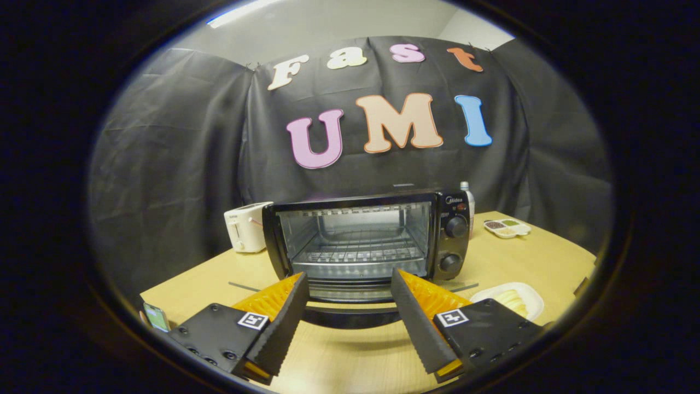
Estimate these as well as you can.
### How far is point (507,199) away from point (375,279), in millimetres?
860

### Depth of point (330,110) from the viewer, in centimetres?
76.6

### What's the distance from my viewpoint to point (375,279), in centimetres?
30.1

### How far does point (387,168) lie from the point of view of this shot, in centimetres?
77.2

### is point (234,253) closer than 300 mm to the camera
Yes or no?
No.

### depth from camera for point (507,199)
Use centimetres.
67.4

